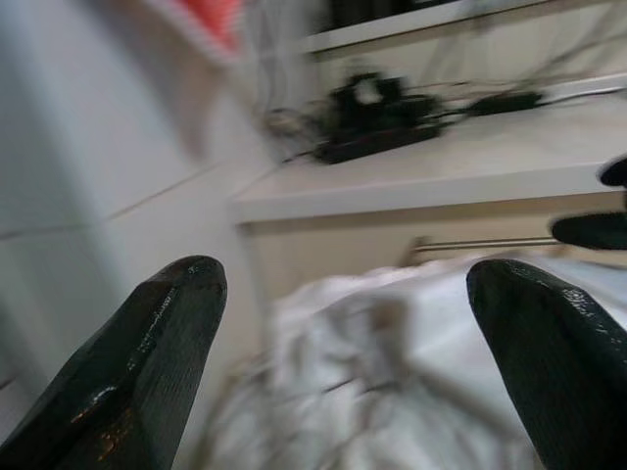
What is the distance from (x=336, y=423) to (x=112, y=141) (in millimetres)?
279

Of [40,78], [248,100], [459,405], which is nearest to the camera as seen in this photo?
[459,405]

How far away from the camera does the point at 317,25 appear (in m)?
0.842

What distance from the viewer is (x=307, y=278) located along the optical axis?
1.849 ft

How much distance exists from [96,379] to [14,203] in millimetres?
337

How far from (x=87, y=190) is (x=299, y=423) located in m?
0.232

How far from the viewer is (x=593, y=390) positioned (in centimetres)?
6.0

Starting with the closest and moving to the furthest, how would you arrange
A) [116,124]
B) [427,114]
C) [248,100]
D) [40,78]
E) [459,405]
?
[459,405] < [40,78] < [116,124] < [248,100] < [427,114]

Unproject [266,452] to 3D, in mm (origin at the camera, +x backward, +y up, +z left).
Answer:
(-245, -133, 30)

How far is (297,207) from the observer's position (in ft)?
1.677

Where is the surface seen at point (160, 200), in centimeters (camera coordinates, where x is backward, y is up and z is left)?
(-38.2, 3.5, 14.9)

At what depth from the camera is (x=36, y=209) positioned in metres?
0.315

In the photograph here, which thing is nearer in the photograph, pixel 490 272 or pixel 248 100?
pixel 490 272

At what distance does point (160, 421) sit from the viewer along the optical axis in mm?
67

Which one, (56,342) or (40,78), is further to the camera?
(56,342)

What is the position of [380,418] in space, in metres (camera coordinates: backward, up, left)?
(-0.213, -0.098, -0.035)

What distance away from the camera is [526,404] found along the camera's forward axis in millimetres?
78

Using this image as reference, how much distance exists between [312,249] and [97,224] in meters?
0.285

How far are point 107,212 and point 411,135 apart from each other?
56.3 centimetres

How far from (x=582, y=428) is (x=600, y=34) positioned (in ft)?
3.366

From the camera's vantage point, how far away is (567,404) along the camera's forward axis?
0.066 meters

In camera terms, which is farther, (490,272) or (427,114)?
(427,114)

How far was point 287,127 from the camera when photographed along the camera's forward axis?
740 millimetres
